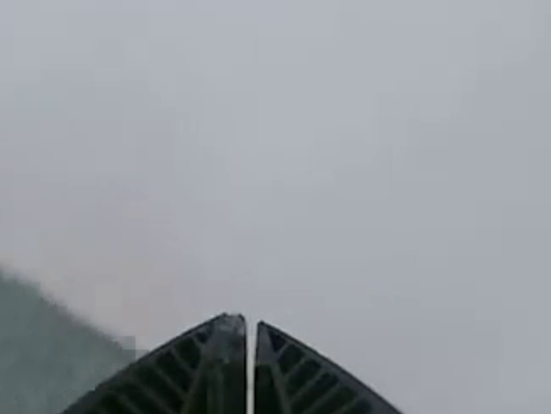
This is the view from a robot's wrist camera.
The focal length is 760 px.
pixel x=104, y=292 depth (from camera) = 63 centimeters
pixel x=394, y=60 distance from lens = 52 centimeters
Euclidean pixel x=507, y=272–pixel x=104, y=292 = 32 centimeters
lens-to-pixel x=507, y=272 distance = 54 centimeters
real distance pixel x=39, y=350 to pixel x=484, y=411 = 34 centimeters
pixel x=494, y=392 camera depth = 58 centimeters
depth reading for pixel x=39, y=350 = 57 centimeters
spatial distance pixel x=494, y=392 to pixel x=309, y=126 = 25 centimeters
